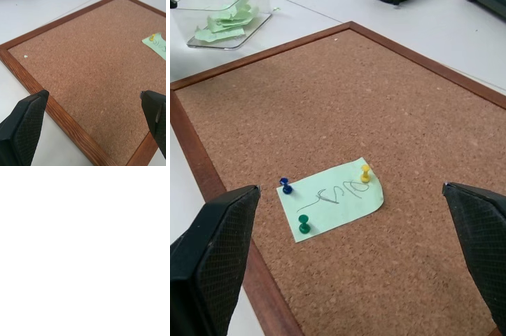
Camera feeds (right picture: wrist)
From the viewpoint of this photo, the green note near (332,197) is 20.6cm away.
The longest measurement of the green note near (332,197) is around 7.5cm.
